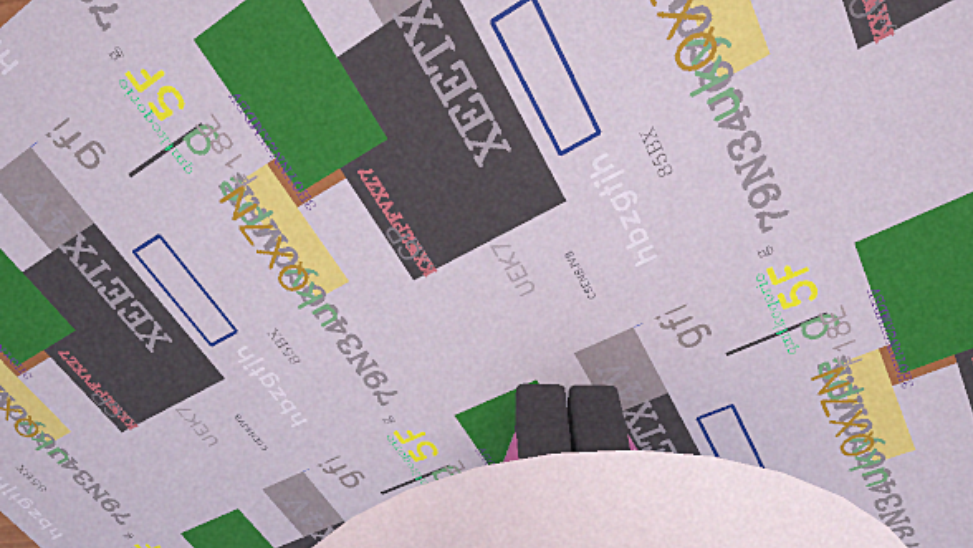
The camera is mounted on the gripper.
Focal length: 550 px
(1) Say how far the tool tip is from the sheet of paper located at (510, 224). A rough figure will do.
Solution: About 0.04 m
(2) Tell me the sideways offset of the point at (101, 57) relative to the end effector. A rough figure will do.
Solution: Left 0.08 m
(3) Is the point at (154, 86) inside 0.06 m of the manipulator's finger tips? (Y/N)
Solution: N
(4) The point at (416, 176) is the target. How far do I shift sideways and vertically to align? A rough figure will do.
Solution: Left 0.03 m and up 0.04 m
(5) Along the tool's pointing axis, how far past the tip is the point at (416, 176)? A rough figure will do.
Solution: About 0.01 m
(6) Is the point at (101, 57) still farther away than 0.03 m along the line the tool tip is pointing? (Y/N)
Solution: N
